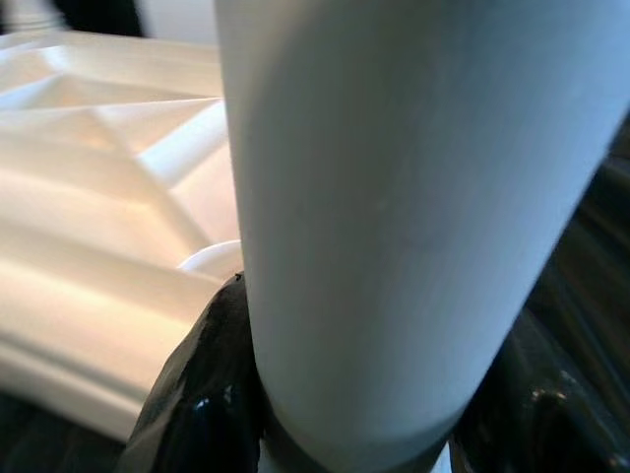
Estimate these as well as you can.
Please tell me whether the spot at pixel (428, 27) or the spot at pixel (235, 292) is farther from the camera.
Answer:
The farther one is the spot at pixel (235, 292).
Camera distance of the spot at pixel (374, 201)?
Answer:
Depth: 4.8 cm.
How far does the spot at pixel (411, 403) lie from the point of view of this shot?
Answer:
Close to 5.4 cm.
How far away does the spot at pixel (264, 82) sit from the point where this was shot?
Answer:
Roughly 4.8 cm.
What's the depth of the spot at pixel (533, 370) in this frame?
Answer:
Around 5.6 cm.
